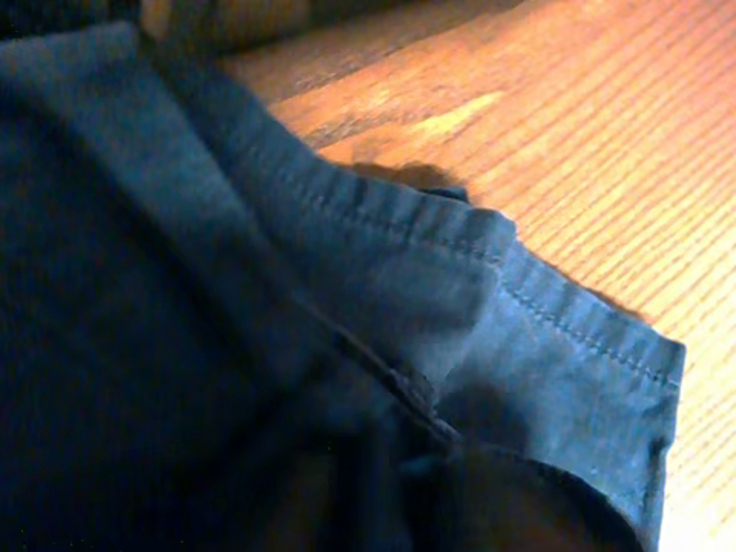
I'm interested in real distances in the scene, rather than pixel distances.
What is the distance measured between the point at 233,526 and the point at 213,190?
0.085 m

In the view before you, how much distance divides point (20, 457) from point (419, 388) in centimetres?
9.4

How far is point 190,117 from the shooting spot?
125 millimetres

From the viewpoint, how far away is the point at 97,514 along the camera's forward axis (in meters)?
0.119

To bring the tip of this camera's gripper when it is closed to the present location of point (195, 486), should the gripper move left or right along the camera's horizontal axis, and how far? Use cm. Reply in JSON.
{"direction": "left", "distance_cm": 4.6}

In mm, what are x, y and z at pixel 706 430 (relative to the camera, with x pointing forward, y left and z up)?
(154, -109, -50)

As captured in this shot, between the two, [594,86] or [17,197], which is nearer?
[17,197]

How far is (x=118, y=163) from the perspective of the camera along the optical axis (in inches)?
4.73

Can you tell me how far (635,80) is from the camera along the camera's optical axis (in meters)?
0.151

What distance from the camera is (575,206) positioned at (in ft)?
0.479

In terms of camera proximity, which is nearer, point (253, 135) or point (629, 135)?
point (253, 135)

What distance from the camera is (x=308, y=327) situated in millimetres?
128

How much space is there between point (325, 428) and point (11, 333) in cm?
7.6

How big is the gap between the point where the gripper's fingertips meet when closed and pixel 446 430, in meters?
0.042

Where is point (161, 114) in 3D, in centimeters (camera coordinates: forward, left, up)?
(12.4, 5.0, 3.9)

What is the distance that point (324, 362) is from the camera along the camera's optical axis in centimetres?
12.8

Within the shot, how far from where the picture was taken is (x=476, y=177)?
0.140 metres

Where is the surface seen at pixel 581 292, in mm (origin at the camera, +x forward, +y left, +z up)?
(142, -62, -5)

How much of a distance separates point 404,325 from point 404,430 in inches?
1.05

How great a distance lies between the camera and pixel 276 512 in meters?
0.066

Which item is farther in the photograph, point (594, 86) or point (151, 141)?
point (594, 86)

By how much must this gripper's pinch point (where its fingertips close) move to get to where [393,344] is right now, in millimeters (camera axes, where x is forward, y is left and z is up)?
(36, -3, 16)

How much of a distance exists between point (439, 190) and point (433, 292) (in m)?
0.028

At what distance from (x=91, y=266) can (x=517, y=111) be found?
0.395 feet

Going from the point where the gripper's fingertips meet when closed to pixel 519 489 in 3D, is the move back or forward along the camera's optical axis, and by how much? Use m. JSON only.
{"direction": "back", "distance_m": 0.026}
